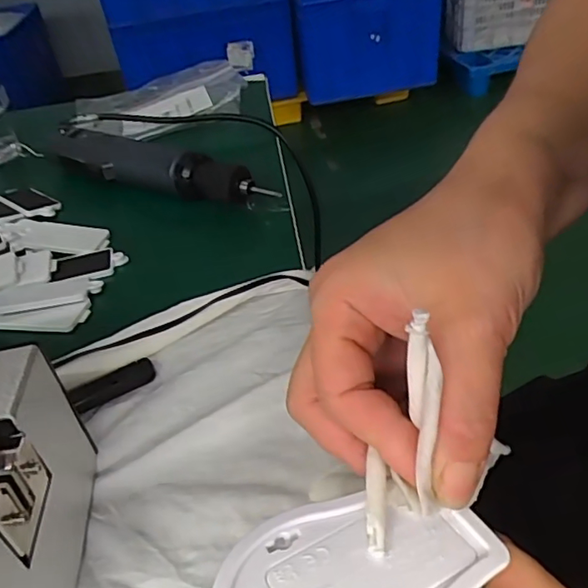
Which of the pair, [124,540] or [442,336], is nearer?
[442,336]

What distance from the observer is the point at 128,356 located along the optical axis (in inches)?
12.93

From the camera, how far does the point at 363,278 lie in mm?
196

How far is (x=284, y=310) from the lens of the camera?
0.350 m

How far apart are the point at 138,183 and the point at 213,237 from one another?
9.3 centimetres

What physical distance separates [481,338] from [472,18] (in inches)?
96.74

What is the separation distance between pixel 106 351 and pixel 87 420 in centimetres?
4.2

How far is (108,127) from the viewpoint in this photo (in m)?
0.597

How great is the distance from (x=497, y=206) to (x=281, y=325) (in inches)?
6.60

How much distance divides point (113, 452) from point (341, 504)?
13.7cm

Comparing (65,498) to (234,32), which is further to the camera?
(234,32)

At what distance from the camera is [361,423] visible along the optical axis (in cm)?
19.6

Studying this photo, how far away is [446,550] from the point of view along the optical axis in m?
0.178

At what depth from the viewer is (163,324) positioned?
338 millimetres

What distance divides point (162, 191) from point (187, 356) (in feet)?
0.666

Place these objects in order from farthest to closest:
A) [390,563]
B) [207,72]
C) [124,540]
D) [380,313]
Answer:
1. [207,72]
2. [124,540]
3. [380,313]
4. [390,563]

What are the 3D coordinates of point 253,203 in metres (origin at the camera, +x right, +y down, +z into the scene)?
(-0.033, -0.073, 0.455)

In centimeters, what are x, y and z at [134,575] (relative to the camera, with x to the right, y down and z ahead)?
(-6.6, 11.6, 23.3)

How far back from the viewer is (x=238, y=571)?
177 millimetres

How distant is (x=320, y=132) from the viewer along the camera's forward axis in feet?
7.723

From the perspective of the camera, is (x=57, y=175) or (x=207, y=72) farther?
(x=207, y=72)

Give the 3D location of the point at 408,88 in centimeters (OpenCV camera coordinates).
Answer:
(44.1, -79.1, 216.7)

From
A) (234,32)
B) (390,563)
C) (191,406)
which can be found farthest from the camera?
(234,32)
